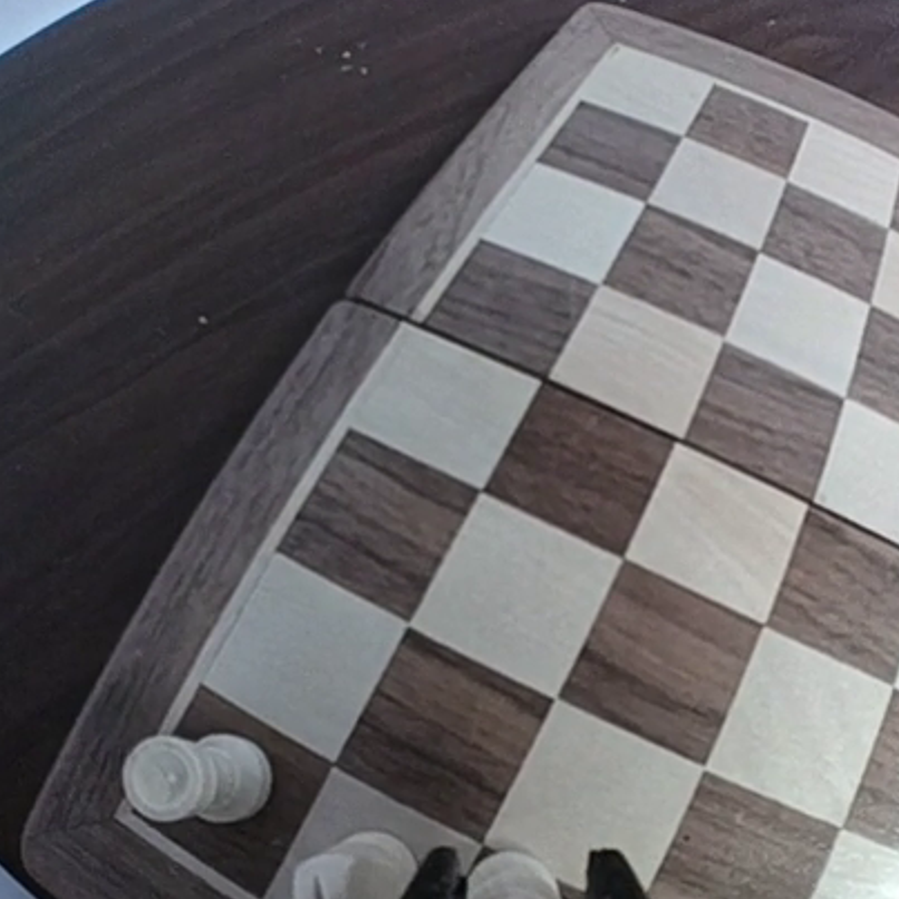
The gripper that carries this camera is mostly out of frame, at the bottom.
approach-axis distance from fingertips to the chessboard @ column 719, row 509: 7.1 centimetres
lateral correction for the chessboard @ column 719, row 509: Right
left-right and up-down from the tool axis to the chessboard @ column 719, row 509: Right by 3.8 centimetres and up by 2.2 centimetres
